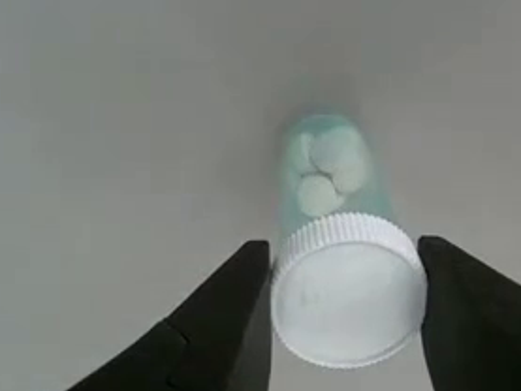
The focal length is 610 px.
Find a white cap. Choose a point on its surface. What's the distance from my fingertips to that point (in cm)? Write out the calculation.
Where the fingertips would meet: pixel (358, 270), depth ~ 10.9 cm
White cap: pixel (348, 284), depth ~ 9.3 cm
Forward = object depth - fingertip depth = 9.3 - 10.9 = -1.6 cm
Right of the fingertips ~ -0.3 cm
Down from the fingertips ~ -0.1 cm
Straight-line distance = sqrt(forward**2 + right**2 + down**2) = sqrt((-1.6)**2 + (-0.3)**2 + (-0.1)**2) = 1.6 cm
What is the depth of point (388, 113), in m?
0.144
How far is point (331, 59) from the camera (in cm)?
13.9
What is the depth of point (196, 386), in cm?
6.0
